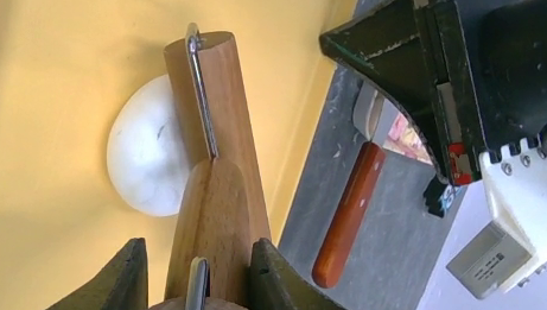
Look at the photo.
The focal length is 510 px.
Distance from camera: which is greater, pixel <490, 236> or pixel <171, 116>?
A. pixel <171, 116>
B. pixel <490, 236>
B
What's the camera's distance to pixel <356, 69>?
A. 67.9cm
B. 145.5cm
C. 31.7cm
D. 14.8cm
C
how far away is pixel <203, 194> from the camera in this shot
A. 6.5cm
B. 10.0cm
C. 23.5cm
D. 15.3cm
D
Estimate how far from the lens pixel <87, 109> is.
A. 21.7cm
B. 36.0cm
A
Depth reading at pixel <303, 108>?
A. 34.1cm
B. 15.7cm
A
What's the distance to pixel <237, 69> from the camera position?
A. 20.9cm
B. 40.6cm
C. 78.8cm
A
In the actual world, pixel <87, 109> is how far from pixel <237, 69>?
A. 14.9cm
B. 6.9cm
B
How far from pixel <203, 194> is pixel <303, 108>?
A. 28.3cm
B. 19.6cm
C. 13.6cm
B
